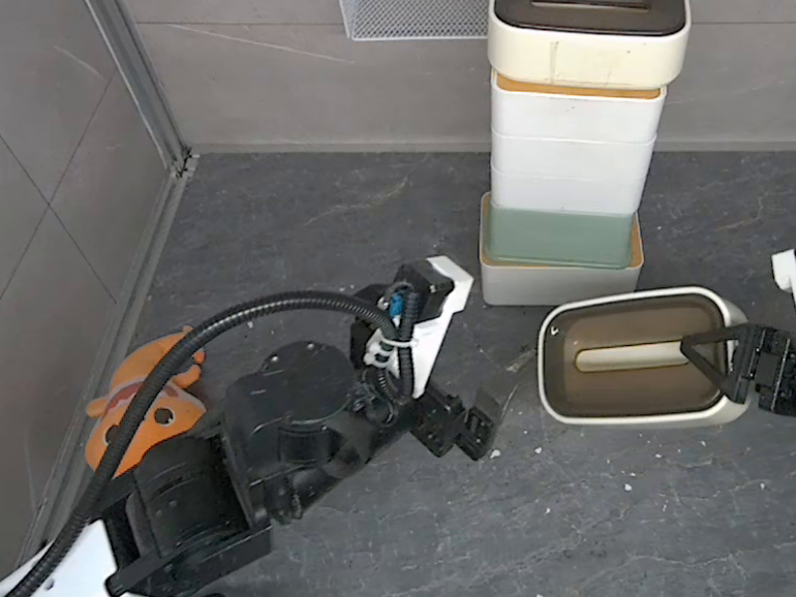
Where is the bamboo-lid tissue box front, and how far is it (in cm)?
(561, 173), 86.5 cm
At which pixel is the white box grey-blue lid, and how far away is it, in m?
(561, 173), 0.865 m
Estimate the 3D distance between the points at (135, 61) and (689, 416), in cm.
91.7
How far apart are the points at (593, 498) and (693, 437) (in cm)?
14.8
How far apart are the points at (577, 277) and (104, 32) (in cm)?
74.0
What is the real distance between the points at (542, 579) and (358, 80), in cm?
75.0
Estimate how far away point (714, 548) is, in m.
0.842
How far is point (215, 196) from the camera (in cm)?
117.3
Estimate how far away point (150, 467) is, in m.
0.449
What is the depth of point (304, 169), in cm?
120.5
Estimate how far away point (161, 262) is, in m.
1.111
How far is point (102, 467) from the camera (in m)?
0.419
